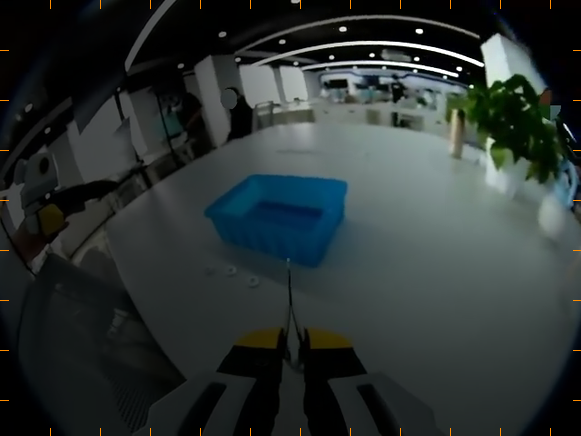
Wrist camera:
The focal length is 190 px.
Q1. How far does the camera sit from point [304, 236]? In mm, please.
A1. 184

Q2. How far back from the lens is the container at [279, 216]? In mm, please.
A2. 299

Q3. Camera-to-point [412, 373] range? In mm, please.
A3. 106

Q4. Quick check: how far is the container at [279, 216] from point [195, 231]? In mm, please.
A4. 155

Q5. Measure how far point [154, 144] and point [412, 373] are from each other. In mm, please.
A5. 4520

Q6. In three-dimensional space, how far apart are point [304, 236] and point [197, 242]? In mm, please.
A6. 195

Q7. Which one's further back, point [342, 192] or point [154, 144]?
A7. point [154, 144]

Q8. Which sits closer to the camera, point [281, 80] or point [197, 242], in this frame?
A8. point [197, 242]

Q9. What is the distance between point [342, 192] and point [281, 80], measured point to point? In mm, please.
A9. 5996

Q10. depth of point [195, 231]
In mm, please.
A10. 314

